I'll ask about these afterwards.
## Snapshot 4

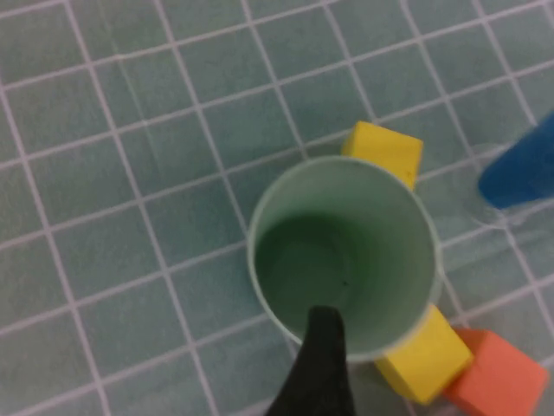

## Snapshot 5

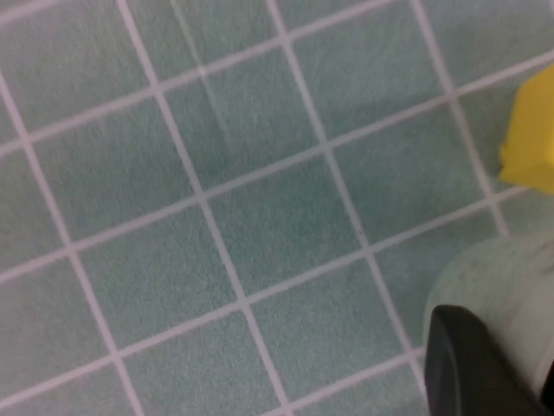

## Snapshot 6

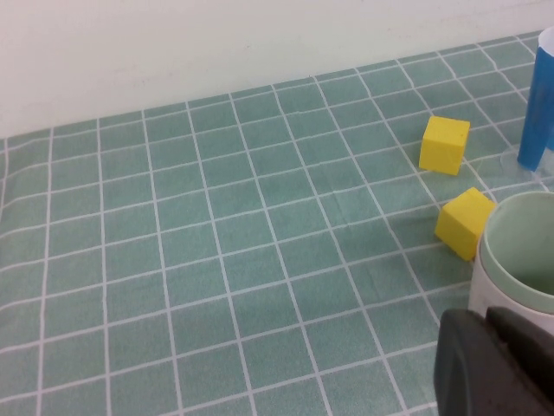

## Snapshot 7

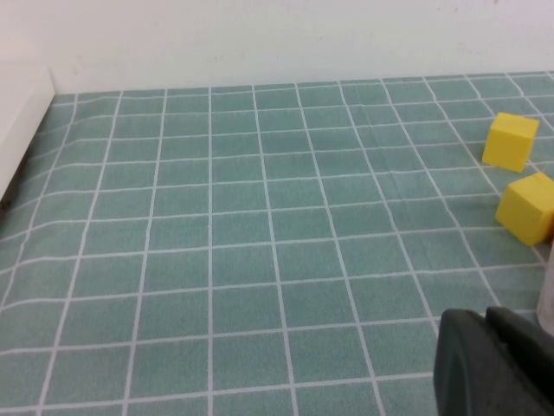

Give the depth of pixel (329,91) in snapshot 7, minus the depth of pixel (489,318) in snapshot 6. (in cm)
50.2
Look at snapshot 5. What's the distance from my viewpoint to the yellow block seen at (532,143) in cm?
18.3
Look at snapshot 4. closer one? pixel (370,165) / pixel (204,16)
pixel (370,165)
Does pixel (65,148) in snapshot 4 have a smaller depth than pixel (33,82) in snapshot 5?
no
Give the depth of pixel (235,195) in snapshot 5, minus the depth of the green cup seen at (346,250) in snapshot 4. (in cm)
-9.4
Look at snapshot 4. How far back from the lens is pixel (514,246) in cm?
32.5
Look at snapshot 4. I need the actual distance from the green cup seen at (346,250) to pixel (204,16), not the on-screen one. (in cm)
17.2
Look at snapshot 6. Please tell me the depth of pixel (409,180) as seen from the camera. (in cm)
49.7
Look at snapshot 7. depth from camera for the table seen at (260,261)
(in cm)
39.8
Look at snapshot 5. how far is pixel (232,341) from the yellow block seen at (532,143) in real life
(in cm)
13.0
